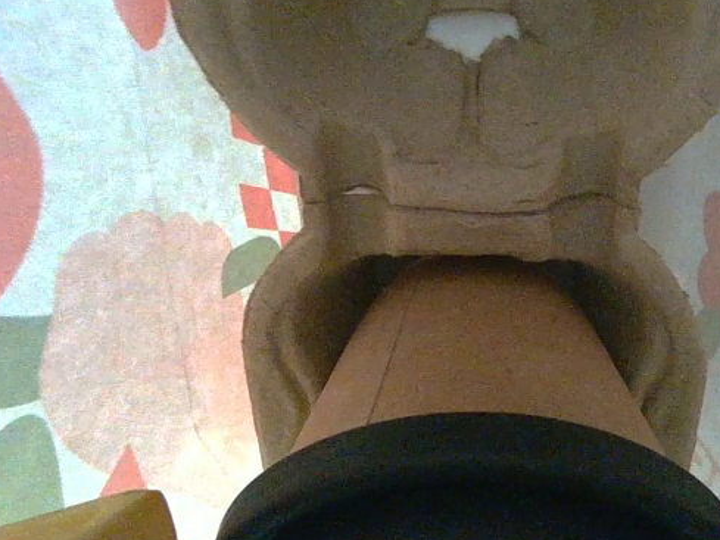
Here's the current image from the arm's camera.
If this photo were printed on thin paper and viewed from the back against a light, which side would the takeout coffee at (485, 343) be on, left or right?
=> Left.
If each object's y is its pixel distance from the top edge of the image, which is nearer zero, the black lid at (470, 534) or the takeout coffee at (485, 343)?
=> The takeout coffee.
If you scatter-plot the objects' pixel coordinates on matplotlib's default y-up axes without inverting them, which of the black lid at (470, 534) or the takeout coffee at (485, 343) is plotted higher?
=> The black lid.
